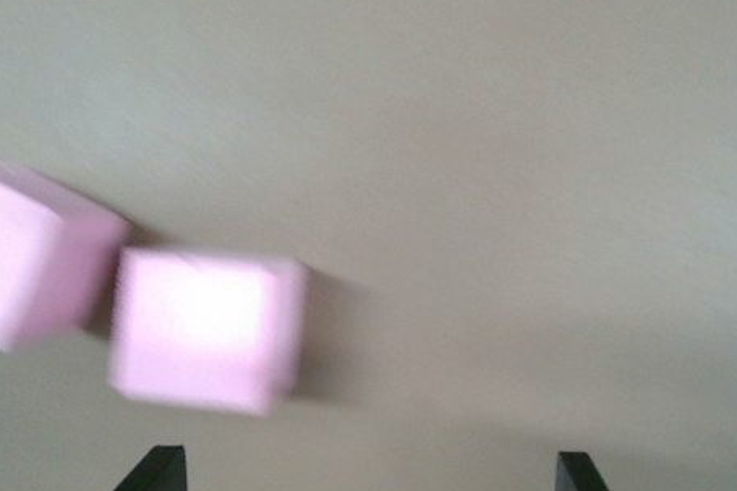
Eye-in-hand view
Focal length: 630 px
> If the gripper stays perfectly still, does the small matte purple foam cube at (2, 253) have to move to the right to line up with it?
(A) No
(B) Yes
B
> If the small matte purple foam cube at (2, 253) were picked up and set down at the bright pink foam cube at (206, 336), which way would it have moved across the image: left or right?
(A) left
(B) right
B
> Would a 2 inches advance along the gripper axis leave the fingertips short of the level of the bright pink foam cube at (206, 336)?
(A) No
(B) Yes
B
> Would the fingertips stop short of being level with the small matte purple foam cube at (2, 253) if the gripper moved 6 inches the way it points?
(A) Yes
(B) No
B
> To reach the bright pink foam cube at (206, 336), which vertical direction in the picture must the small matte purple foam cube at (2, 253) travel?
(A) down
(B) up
A
